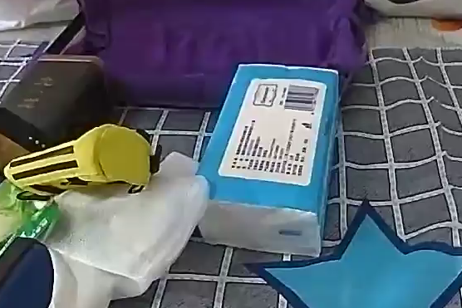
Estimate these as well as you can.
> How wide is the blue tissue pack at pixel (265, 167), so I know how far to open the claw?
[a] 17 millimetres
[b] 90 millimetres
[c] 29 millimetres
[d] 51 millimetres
b
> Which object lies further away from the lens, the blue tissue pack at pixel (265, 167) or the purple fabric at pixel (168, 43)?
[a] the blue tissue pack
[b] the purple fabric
b
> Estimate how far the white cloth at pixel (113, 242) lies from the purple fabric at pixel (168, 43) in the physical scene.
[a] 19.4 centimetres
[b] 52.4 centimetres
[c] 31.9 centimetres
c
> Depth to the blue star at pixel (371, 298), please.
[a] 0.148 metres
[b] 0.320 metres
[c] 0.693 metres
b
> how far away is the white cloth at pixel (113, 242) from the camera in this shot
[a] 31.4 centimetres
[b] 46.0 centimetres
a
